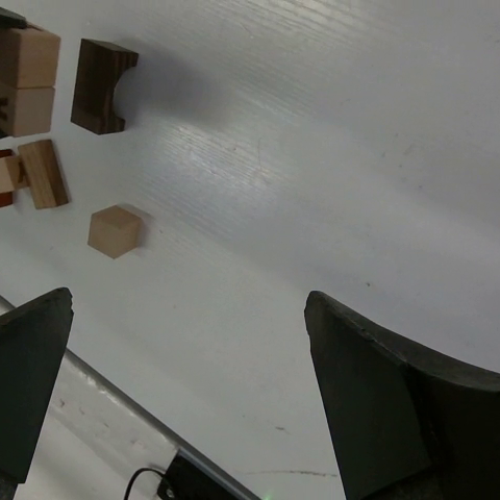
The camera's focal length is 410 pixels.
- For a vector drawn from the loose cube seen at [116, 229] to the held cubes in image coordinates, does its horizontal component point right or left?
[A] right [B] left
- B
- Drag the held cubes horizontally toward the nearest side edge of the frame. Which of its sides is at the front, left or right?
[A] left [B] right
- A
- If the frame stays fixed, which way must the picture move to put the loose cube seen at [116, 229] in the centre, right or left?
[A] right [B] left
- A
- In a coordinate system for this image where y increases upward, would the loose cube seen at [116, 229] get a higher y value than the held cubes?
[A] yes [B] no
- B
